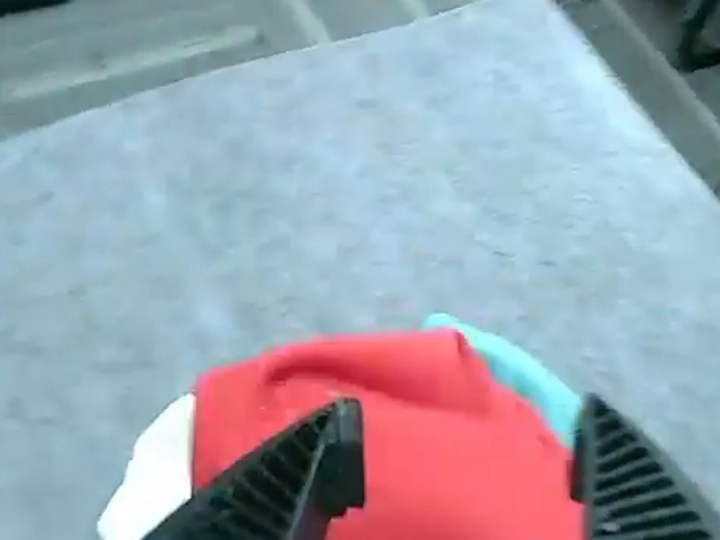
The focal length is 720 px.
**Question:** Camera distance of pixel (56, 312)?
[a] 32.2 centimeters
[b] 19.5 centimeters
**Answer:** a

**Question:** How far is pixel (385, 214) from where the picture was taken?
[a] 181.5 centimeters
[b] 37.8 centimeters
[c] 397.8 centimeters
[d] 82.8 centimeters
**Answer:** b

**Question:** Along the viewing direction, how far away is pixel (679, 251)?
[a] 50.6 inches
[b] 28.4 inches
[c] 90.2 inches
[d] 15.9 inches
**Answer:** d

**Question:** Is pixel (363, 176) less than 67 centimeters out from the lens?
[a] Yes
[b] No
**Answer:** a

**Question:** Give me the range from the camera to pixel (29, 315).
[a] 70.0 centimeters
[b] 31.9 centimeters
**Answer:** b

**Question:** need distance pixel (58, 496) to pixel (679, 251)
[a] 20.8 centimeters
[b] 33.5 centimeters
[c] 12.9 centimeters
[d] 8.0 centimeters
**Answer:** b

